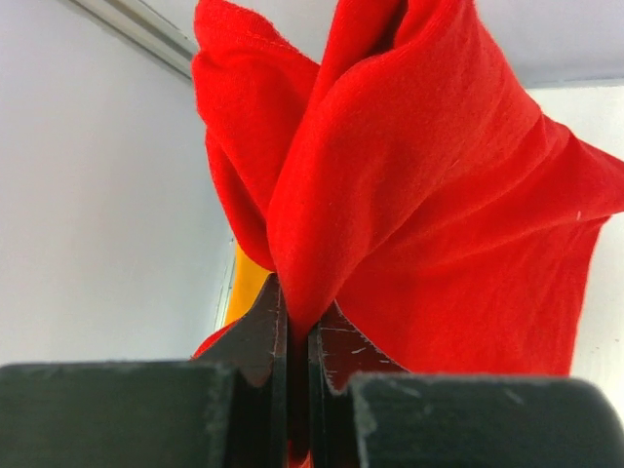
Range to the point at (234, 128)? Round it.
That's 12 centimetres.
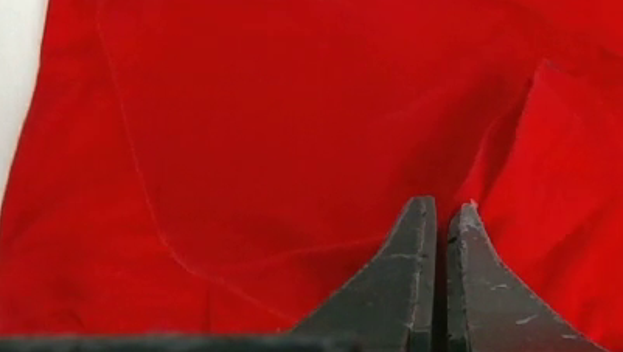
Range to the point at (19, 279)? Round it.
That's 28 centimetres.
